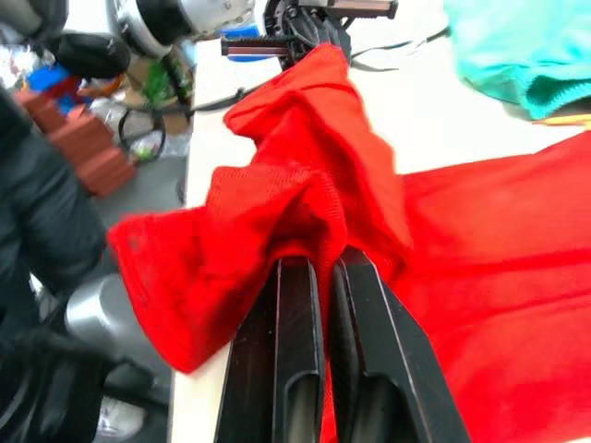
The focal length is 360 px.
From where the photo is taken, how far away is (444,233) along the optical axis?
0.22 metres

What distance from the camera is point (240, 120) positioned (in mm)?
130

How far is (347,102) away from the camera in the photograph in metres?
0.12

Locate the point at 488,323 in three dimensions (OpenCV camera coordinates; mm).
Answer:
(94, 52, 176)

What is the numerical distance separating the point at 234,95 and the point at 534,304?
1.374 ft

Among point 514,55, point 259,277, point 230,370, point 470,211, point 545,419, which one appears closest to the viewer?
point 230,370

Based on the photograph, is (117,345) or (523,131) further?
(117,345)

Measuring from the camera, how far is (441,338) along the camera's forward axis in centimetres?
17.7

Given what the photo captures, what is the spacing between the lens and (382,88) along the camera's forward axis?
38.0cm

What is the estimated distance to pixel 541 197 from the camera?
8.74 inches

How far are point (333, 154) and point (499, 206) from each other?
0.534 feet

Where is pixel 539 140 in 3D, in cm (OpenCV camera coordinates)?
(17.9, -5.7, 26.2)

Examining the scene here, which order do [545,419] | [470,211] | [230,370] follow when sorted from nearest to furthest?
[230,370], [545,419], [470,211]

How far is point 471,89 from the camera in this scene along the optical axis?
0.34 m

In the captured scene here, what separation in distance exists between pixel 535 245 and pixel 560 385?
0.08m

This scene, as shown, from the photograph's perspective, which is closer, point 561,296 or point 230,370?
point 230,370

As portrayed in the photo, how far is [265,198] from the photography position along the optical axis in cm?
8.0

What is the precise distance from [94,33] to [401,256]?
0.30m

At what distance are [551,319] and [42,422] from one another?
15.43 inches

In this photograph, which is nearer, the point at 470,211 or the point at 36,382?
the point at 470,211

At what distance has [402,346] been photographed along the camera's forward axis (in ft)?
0.20

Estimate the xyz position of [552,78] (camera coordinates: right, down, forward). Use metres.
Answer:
(0.208, -0.113, 0.290)
